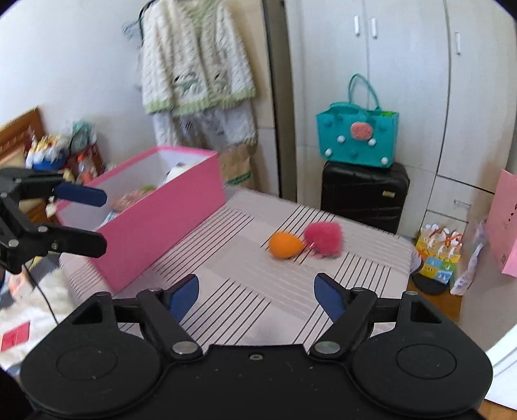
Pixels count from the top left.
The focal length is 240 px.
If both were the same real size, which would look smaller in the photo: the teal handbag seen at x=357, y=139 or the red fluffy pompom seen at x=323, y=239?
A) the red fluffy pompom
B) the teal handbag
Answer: B)
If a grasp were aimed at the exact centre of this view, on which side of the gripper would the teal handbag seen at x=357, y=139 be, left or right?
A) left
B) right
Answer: B)
